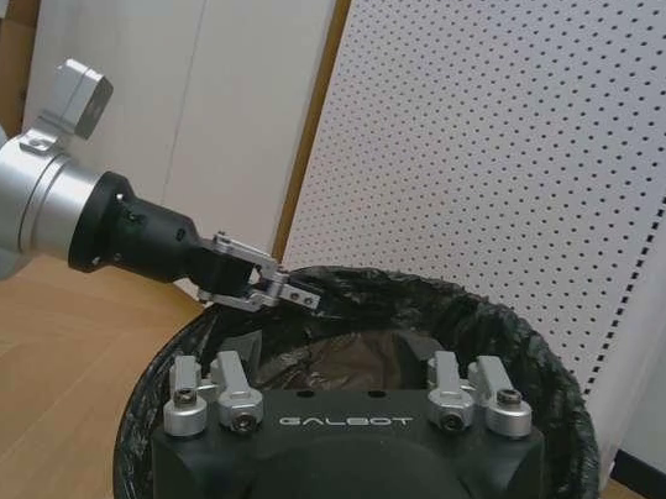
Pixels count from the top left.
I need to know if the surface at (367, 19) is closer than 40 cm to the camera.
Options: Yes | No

No

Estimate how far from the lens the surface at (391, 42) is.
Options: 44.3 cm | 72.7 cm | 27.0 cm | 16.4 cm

72.7 cm

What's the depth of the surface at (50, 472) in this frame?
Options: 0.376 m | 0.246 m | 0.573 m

0.573 m

